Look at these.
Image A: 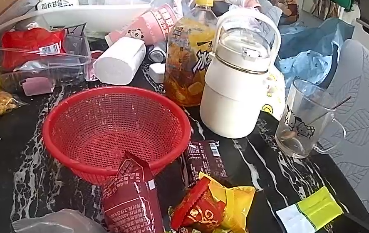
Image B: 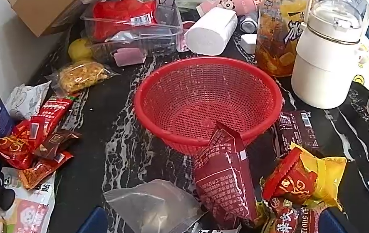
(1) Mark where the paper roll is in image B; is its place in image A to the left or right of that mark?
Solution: left
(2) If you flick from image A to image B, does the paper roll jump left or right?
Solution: right
